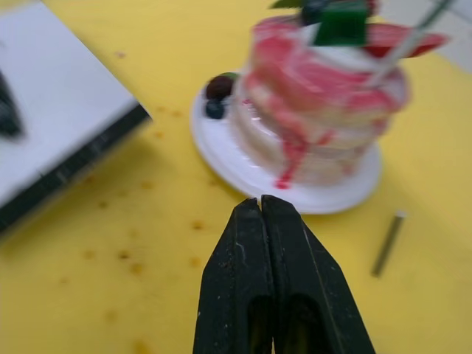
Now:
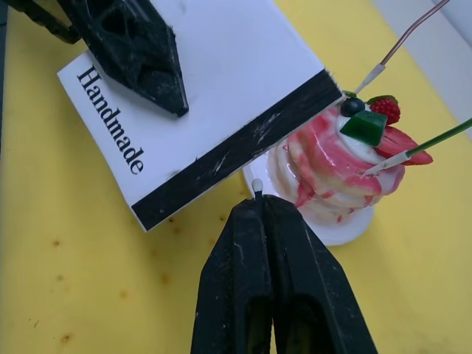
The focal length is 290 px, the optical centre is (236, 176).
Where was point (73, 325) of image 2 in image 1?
out of view
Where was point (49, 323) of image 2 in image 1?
out of view
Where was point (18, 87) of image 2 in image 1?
out of view
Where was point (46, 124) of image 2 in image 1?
out of view
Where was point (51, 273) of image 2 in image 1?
out of view
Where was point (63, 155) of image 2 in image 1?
out of view
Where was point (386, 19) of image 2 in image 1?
out of view
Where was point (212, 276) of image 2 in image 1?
on the gripper
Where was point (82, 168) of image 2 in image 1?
out of view
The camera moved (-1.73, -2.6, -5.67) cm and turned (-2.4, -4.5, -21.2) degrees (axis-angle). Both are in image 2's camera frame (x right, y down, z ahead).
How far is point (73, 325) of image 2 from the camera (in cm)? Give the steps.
Same point in image 1: out of view, so can't triangulate
Estimated depth ≈ 15.2 cm
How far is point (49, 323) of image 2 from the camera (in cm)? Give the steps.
Same point in image 1: out of view, so can't triangulate
Estimated depth ≈ 14.8 cm
